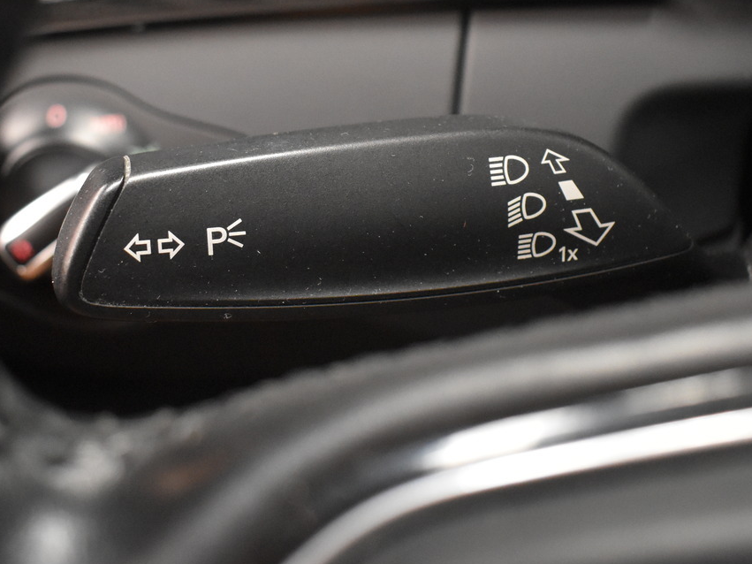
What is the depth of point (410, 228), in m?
0.18
